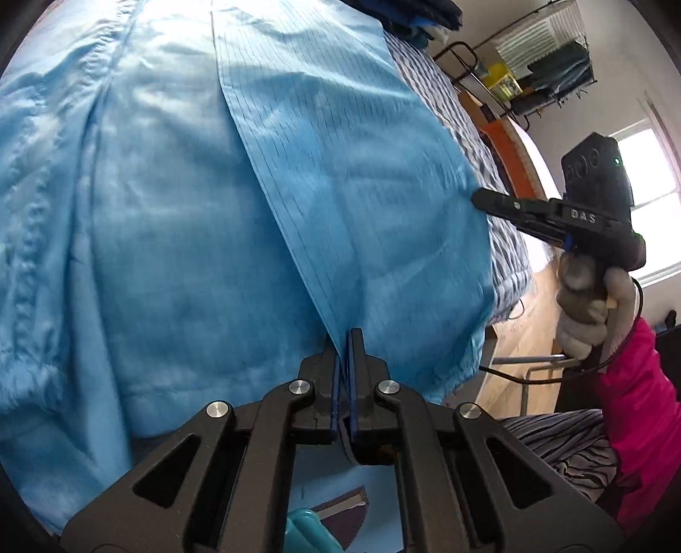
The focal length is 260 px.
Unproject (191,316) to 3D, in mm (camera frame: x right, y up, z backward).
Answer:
(-60, -18, -93)

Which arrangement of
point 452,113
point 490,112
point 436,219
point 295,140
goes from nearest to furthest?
point 295,140 < point 436,219 < point 452,113 < point 490,112

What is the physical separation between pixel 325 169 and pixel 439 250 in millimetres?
98

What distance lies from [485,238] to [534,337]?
5.098 feet

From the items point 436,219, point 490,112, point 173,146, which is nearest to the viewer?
point 173,146

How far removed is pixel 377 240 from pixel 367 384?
95 mm

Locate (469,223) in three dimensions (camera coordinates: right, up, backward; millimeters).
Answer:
(105, 39, -196)

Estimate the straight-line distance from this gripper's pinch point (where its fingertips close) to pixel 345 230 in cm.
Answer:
6.0

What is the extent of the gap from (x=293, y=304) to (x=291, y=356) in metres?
0.025

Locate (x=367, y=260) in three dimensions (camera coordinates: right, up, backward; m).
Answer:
(0.016, 0.006, -0.154)

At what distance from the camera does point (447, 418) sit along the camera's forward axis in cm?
6.9

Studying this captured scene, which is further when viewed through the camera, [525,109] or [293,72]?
[525,109]

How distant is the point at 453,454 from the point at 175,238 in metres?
0.130

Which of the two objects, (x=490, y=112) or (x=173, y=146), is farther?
(x=490, y=112)

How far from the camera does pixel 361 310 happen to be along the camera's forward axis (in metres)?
0.144

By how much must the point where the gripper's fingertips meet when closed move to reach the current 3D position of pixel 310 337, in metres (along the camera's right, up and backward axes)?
(-0.015, 0.003, 0.007)

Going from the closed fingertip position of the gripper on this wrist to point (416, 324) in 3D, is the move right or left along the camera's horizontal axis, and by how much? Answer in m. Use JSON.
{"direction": "right", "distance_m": 0.048}

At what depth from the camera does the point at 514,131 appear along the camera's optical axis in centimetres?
127.9

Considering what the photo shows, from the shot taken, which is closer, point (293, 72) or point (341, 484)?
point (293, 72)

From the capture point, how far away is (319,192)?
0.141m

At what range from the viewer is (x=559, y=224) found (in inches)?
5.65

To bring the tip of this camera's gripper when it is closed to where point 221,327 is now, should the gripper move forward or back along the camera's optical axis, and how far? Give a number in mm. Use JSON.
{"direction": "back", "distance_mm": 31}

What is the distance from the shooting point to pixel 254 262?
0.116 metres

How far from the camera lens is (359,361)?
98mm

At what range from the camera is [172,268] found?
9.2cm

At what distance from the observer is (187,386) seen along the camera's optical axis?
84 millimetres

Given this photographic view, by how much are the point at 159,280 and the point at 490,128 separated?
6.549 ft
